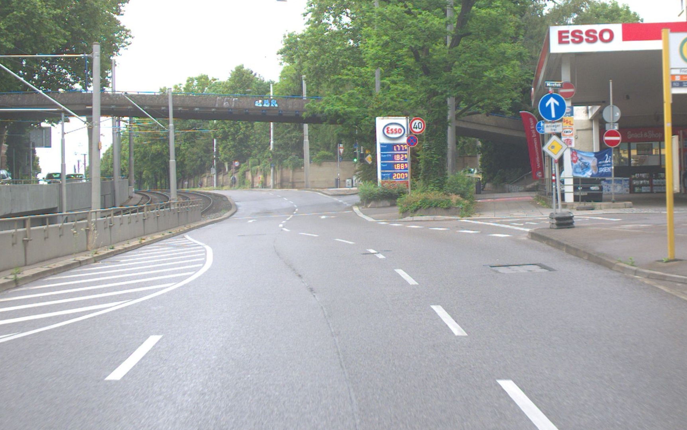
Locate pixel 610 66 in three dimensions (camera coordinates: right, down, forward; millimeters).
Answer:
(10597, -5855, 54212)

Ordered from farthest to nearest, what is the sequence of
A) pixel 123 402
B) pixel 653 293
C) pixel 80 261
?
pixel 80 261, pixel 653 293, pixel 123 402

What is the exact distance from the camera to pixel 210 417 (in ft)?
29.1

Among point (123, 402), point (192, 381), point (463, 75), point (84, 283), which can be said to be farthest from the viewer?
point (463, 75)

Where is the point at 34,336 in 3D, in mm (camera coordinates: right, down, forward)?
(-3034, 1186, 13434)

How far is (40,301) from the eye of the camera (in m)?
17.4

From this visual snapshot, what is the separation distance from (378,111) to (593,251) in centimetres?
5281

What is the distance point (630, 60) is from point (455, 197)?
11461 millimetres

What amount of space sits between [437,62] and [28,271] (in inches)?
1146

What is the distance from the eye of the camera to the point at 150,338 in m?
13.4

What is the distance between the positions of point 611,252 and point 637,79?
1542 inches

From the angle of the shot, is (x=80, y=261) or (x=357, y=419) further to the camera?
(x=80, y=261)

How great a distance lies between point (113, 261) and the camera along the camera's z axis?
26358 millimetres

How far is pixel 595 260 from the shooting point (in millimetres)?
22057

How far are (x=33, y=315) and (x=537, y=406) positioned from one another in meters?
8.13

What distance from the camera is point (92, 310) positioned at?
1649cm

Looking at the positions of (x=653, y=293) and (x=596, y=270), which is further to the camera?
(x=596, y=270)

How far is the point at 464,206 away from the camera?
45357 mm

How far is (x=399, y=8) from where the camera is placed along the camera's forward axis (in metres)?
46.0

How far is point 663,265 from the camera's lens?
19.6 meters

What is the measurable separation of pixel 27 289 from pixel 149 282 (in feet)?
6.15

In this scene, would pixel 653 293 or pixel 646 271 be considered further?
pixel 646 271

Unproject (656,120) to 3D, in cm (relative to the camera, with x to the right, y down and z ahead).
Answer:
(1734, -518, 7567)
